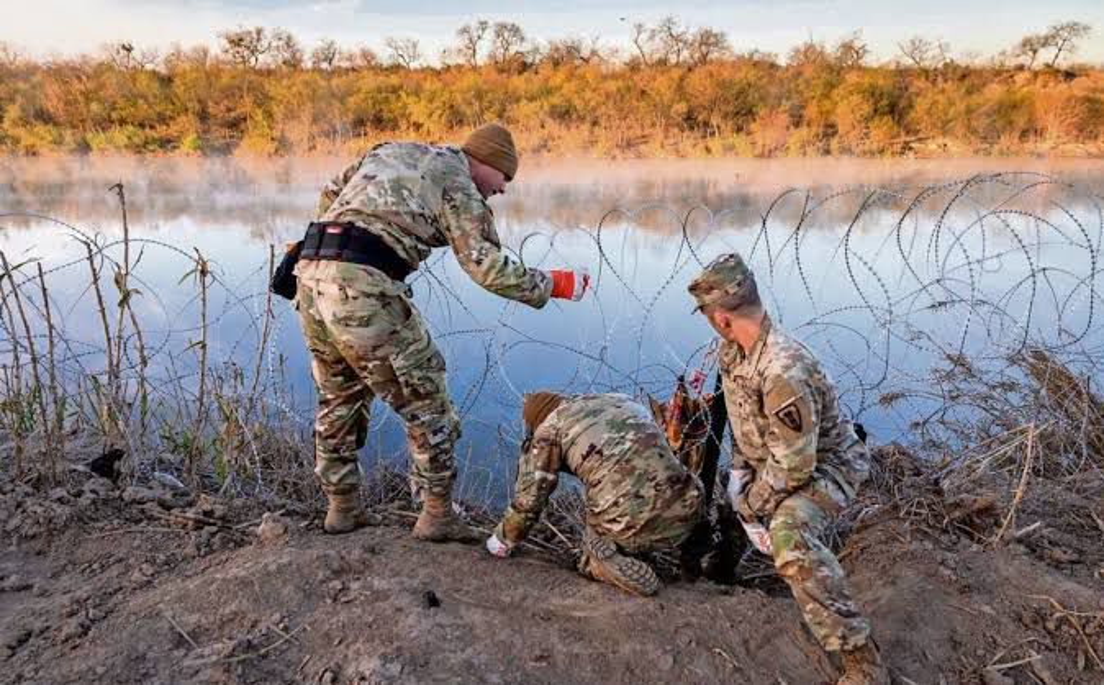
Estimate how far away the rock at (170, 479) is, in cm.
389.3
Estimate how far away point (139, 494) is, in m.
3.58
